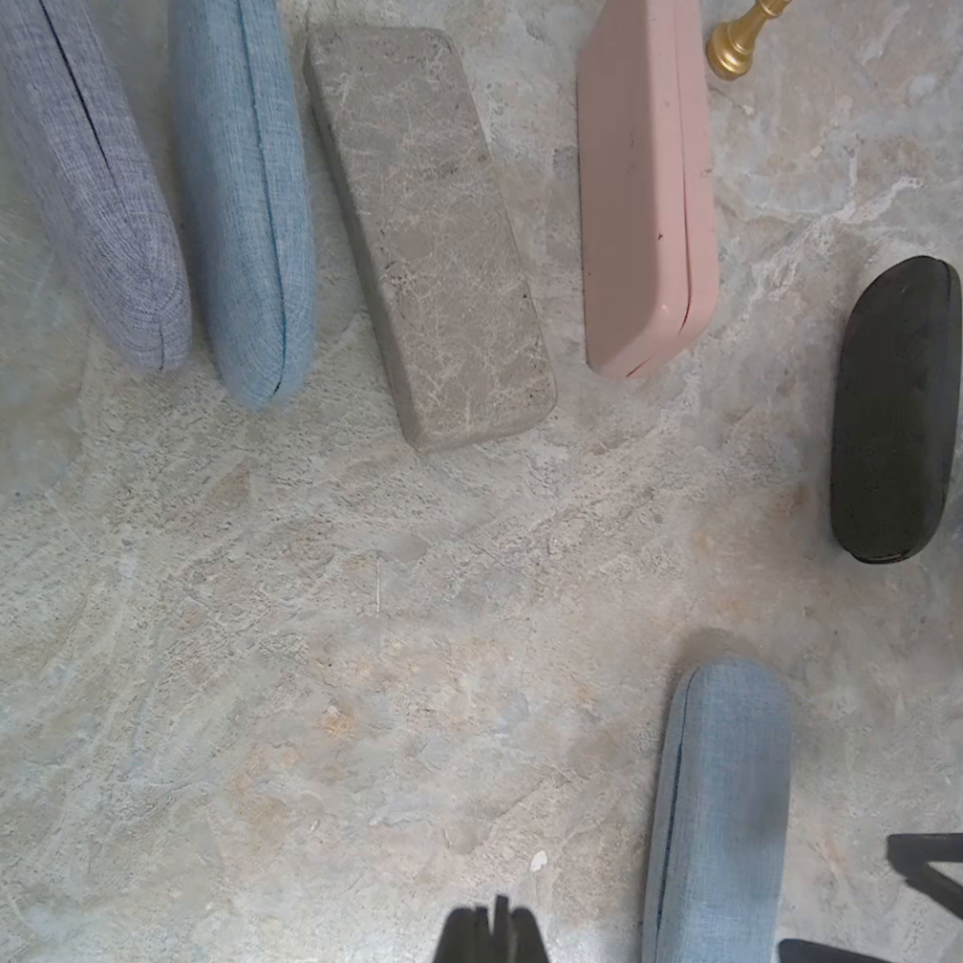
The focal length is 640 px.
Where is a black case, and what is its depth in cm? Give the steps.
Location: (894, 415)
Opposite edges: (885, 563), (906, 259)
Size in pixels = √((906 - 885)² + (563 - 259)²) = 305 px
Actual size ≈ 16.0 cm
Distance from the camera = focal length × actual size / size in pixels = 640 × 16.0 / 305 = 33.6 cm
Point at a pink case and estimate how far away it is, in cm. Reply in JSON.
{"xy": [650, 167], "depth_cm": 26.4}
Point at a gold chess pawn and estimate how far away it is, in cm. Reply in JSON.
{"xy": [749, 26], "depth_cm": 35.5}
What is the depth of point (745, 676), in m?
0.299
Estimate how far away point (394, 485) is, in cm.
27.9
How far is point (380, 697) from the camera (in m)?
0.267
